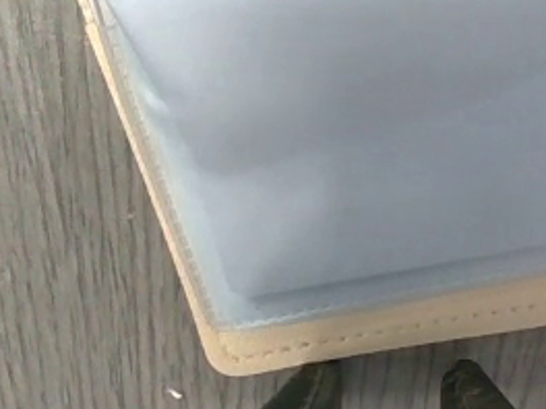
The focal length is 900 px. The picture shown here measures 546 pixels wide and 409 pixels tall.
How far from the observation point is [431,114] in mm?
118

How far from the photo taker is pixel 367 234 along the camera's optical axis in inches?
4.99

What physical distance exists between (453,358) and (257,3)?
67 millimetres

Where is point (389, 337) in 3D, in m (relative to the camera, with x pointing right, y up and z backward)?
(0.018, -0.021, -0.136)

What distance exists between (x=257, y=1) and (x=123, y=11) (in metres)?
0.017

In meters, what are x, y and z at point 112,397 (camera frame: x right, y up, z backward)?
(-0.026, -0.033, -0.154)

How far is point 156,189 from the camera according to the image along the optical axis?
0.128m

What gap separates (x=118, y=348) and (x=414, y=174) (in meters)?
0.058

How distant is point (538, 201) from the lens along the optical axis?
4.82 inches

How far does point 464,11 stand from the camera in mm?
111

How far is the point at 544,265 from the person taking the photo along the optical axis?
12.8 cm

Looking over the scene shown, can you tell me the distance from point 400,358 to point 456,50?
0.056 meters

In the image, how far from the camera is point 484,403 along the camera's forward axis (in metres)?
0.113

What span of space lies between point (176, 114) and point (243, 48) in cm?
1.3

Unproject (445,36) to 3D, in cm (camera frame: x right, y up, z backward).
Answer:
(2.2, 2.1, -11.3)

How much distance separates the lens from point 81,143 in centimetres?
13.2

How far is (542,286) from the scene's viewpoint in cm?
12.9

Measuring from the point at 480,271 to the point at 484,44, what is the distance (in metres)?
0.034
